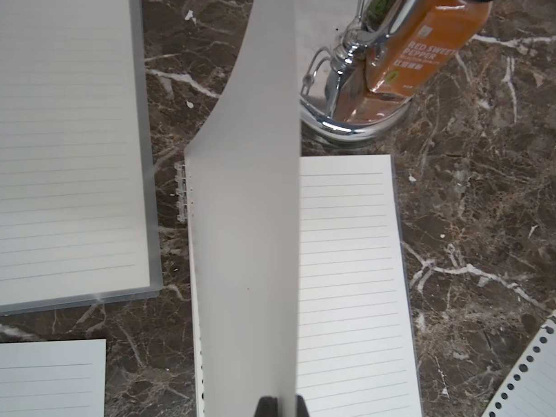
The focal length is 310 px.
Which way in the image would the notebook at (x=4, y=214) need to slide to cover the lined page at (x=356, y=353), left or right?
Right

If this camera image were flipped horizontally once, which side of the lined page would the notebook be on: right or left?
Right

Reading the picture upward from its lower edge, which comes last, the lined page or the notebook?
The notebook

